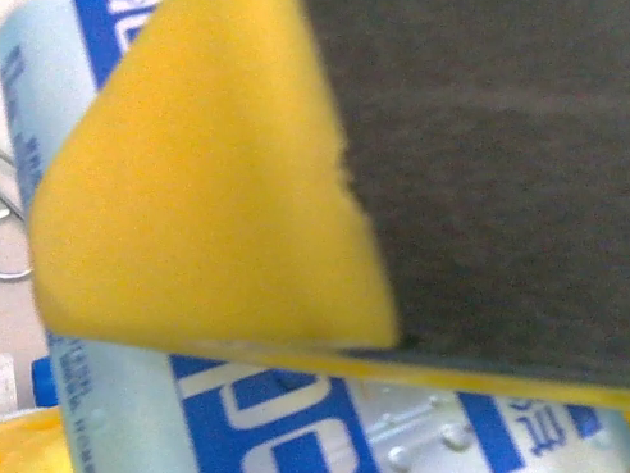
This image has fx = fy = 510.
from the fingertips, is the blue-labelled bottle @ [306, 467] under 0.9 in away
no

